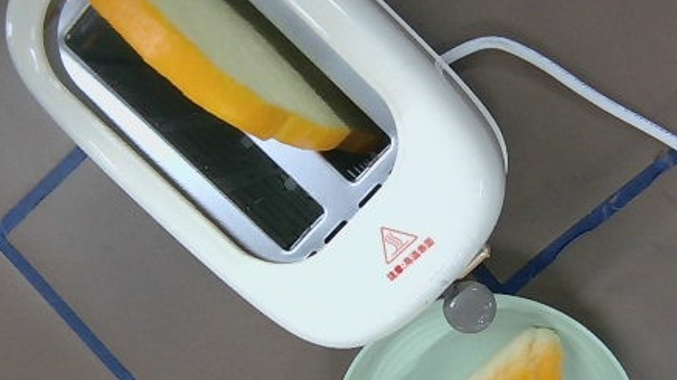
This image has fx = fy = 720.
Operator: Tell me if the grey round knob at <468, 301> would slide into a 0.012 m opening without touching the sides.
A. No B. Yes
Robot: A.
